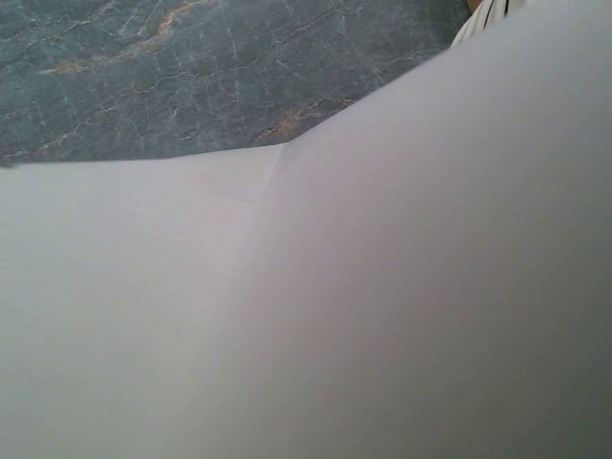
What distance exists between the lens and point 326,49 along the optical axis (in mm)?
262

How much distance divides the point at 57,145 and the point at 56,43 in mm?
74

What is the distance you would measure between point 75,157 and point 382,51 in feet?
0.769

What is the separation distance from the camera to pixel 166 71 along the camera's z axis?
267 mm

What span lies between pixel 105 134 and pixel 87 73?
46mm

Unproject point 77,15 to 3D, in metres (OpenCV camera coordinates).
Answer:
(-0.168, -0.153, 0.269)

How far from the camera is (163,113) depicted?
0.268 meters

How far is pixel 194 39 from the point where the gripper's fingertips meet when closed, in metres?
0.255

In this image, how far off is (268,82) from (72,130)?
0.485ft

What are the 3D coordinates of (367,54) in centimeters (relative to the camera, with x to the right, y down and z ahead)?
(4.0, -12.0, 26.1)

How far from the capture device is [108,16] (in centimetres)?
26.8

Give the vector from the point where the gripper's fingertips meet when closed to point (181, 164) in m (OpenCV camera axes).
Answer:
(-0.093, -0.079, 0.174)

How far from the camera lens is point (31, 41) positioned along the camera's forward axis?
0.270 m

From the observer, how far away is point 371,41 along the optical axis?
0.260m

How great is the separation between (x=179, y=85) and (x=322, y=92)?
0.103 meters

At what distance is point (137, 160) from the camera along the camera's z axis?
0.887ft

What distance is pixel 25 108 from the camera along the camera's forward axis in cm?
27.2

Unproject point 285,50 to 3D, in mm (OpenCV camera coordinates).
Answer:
(-17, -124, 263)

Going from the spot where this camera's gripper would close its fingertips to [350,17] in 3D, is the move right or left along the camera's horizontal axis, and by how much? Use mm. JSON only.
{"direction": "right", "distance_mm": 28}

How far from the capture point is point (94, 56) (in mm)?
269
